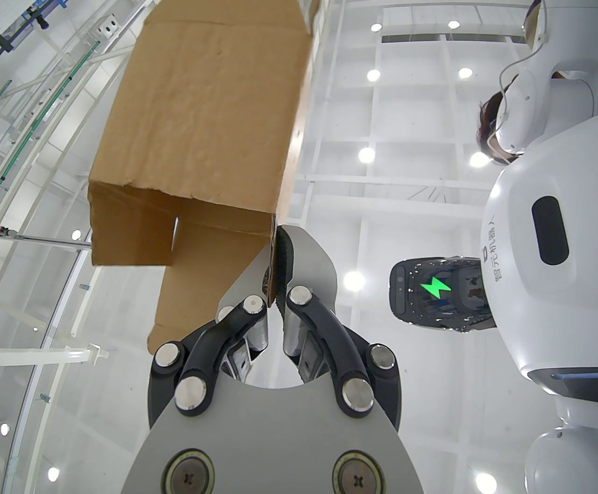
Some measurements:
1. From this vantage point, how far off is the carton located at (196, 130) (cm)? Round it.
10 centimeters, roughly.
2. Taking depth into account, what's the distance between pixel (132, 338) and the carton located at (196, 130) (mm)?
Best guess: 4451 millimeters.
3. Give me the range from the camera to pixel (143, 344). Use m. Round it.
3.46 meters, roughly.
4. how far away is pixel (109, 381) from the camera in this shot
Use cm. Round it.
I'd say 340 centimeters.
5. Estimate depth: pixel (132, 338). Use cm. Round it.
It's about 351 centimeters away.
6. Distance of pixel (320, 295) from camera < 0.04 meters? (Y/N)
N
